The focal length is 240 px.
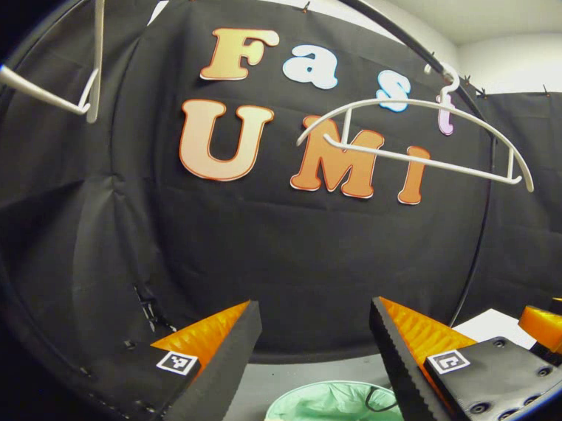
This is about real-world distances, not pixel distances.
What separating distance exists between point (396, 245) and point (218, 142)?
0.85 meters

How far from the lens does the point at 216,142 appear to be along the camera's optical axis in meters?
0.76

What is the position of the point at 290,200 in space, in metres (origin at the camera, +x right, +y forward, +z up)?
(0.034, 0.839, 0.039)

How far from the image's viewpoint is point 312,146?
2.691 ft

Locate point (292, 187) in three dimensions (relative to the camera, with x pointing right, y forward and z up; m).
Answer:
(0.038, 0.831, 0.092)

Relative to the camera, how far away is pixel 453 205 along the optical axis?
91.6 cm

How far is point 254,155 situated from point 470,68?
218.4cm

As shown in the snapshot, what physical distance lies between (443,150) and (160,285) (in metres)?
1.37

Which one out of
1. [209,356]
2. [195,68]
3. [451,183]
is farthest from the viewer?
[451,183]

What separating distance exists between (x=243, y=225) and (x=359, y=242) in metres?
0.46

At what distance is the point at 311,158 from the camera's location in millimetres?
829

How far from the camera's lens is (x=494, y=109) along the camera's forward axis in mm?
824

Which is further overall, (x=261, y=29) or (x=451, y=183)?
(x=451, y=183)

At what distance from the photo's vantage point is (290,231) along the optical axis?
859 mm

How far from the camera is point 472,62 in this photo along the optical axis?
3.863 ft

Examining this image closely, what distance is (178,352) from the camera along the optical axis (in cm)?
8.0

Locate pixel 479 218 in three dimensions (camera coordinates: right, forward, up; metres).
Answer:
(1.061, 0.944, -0.070)

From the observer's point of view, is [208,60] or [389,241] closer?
[208,60]

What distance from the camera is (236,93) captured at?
2.427 feet

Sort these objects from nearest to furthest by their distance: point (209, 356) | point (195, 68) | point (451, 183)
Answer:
point (209, 356), point (195, 68), point (451, 183)

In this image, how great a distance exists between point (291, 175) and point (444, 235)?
817 millimetres

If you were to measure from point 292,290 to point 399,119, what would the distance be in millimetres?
912
